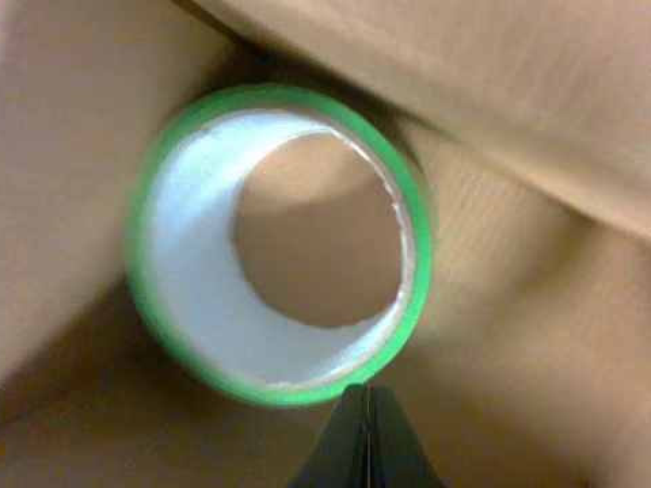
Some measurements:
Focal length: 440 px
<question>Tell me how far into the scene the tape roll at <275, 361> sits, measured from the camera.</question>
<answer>14.4 centimeters</answer>
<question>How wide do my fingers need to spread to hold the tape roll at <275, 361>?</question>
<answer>9.0 centimeters</answer>
